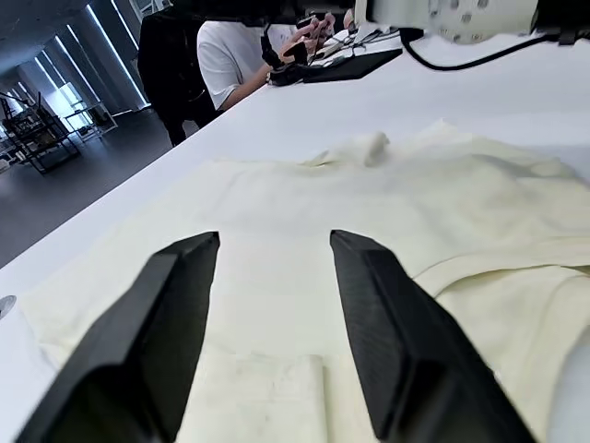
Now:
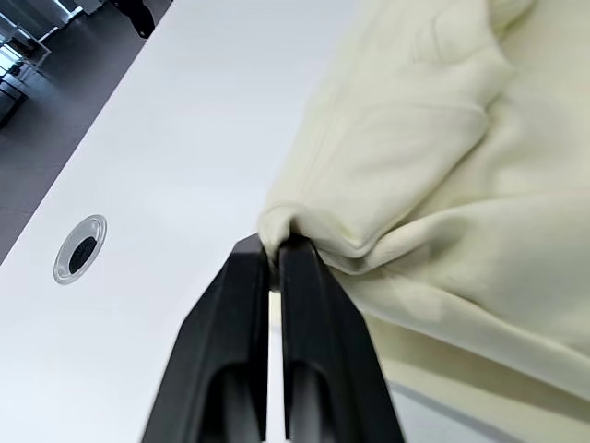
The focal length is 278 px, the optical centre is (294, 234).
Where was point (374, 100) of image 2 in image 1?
hidden
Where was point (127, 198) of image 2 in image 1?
[51, 281]
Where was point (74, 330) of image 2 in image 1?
out of view
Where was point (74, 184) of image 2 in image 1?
[33, 258]
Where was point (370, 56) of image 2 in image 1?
hidden
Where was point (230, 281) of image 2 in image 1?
on the gripper
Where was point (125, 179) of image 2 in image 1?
[61, 267]
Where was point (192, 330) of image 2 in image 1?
on the gripper
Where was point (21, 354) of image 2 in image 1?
out of view
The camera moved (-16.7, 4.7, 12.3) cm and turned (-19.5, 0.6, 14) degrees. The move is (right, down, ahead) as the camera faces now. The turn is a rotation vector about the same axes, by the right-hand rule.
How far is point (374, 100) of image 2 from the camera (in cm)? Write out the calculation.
Same point in image 1: hidden, so can't triangulate
Depth by eye: about 14.8 cm
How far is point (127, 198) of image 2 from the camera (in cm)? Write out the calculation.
Same point in image 1: (51, 281)
Lens distortion: small
Corrected for the turn = (51, 281) rotated by (19.5, -0.6, -14) degrees = (61, 243)
Parallax in x = 61 - 127 = -66 px
Pixels from centre = 61 - 294 = -233 px
Depth = (focal length * move right - pixels from centre * move ahead) / parallax = (278 * (-16.7) - (-233) * 12.3) / (-66) = (-4642.6 - (-2865.9)) / (-66) = -1776.7 / (-66) = 26.9 cm
